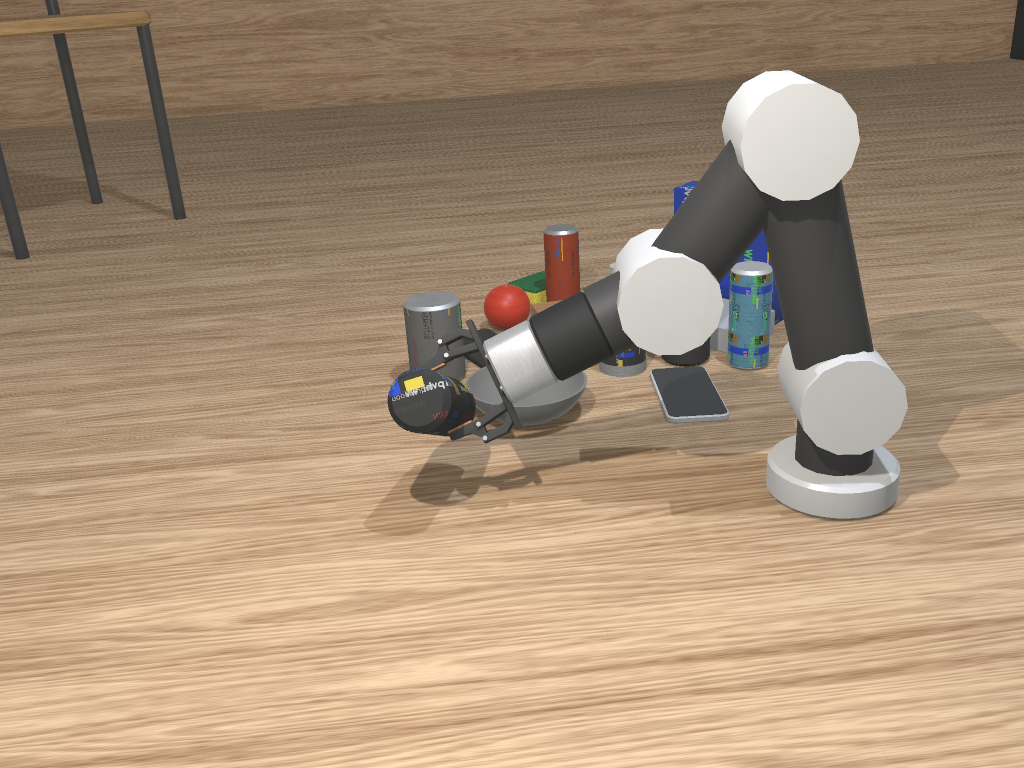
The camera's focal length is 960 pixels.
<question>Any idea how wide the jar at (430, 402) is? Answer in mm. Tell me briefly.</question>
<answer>I'd put it at 58 millimeters.</answer>
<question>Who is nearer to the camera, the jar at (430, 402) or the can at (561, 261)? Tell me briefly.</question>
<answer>the jar</answer>
